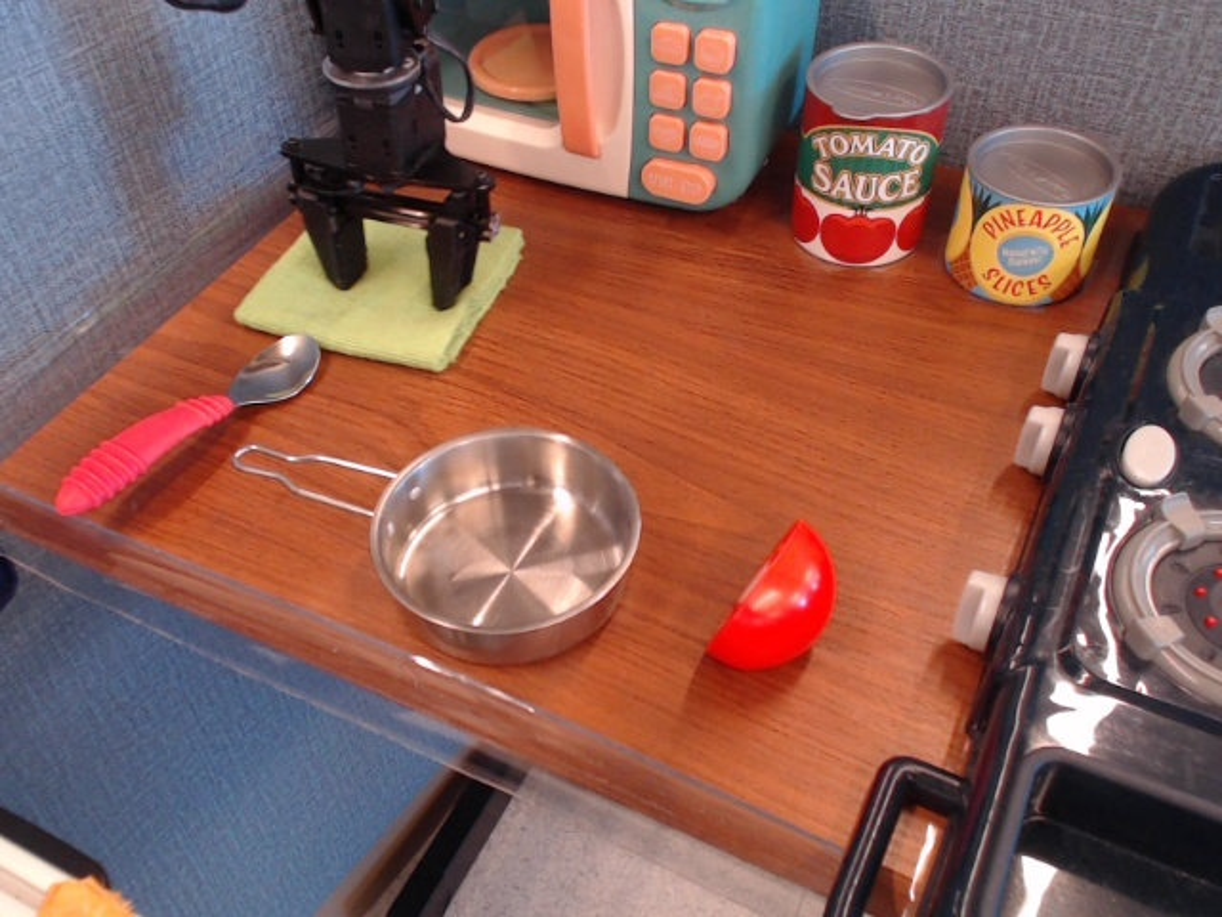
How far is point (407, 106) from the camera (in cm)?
49.1
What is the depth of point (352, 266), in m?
0.56
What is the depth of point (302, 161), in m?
0.53
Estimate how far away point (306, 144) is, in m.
0.52
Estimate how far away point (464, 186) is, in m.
0.50
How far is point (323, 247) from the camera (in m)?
0.54
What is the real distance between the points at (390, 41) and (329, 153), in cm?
7.2
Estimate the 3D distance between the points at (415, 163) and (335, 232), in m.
0.05
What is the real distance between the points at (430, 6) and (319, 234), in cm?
11.4
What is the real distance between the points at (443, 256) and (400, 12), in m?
0.10
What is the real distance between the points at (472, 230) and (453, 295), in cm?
3.4
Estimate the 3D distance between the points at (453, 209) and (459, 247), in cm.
1.7
